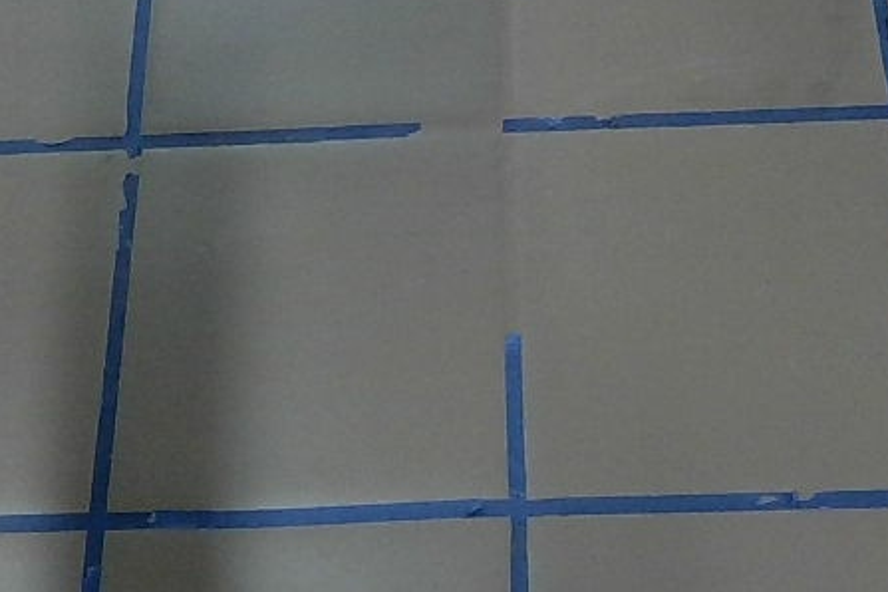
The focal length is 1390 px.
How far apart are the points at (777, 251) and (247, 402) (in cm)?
33.0
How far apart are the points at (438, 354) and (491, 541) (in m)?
0.114
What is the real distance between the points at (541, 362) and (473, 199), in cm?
11.3
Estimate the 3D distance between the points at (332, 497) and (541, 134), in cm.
25.6
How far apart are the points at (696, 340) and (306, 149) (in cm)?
27.1
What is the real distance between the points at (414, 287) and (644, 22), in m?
0.232
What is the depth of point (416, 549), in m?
0.776
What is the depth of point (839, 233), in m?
0.841
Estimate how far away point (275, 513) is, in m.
0.791
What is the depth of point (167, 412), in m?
0.818
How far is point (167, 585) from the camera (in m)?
0.774
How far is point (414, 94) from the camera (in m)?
0.898
